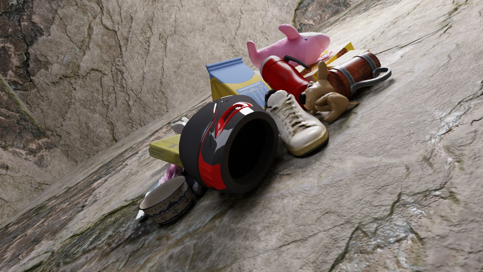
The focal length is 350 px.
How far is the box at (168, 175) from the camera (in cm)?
91.0
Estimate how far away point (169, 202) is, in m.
0.716
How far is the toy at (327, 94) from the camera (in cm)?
76.1
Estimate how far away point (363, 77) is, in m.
0.758
